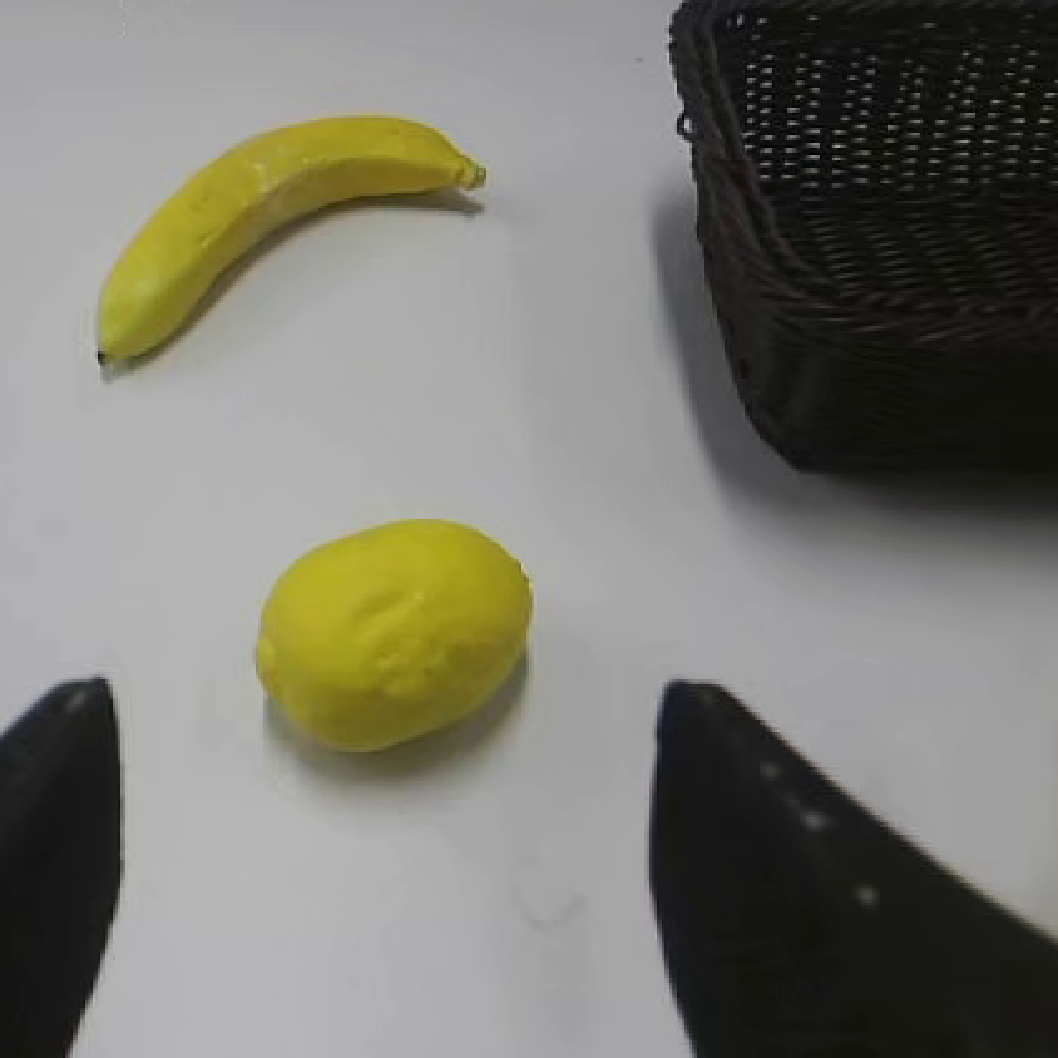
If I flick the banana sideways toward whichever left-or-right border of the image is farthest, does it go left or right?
right
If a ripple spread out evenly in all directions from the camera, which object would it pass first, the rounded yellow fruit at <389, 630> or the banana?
the rounded yellow fruit
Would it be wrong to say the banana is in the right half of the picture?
yes
